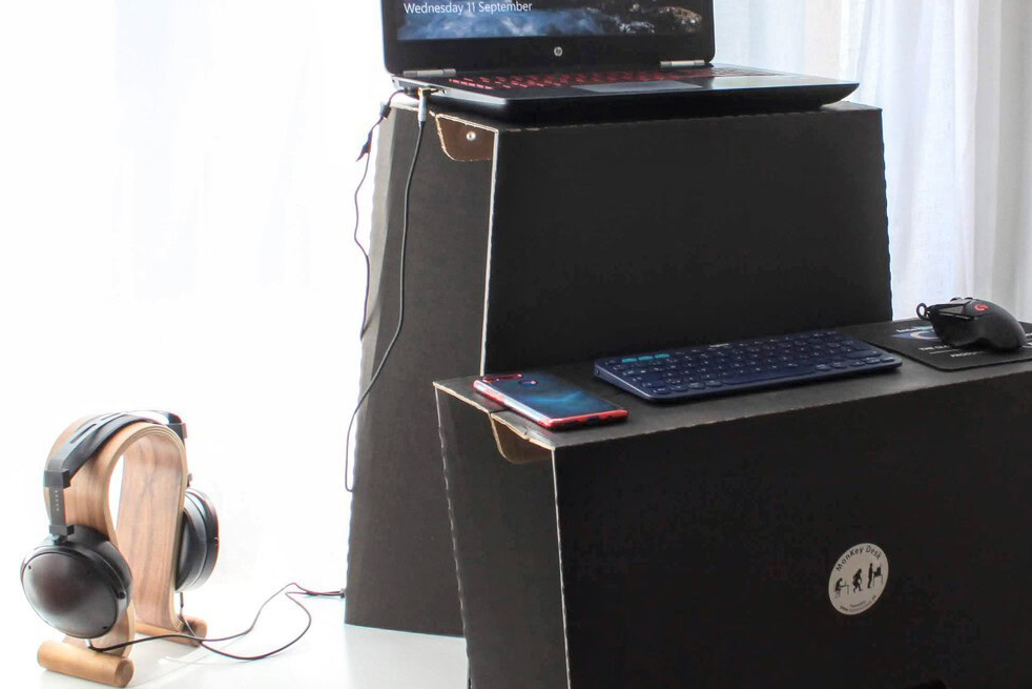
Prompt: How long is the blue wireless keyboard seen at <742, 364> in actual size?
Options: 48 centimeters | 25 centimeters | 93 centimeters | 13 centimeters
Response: 25 centimeters

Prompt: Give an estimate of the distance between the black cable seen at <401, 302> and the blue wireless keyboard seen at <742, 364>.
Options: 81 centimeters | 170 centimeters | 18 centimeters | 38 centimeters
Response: 38 centimeters

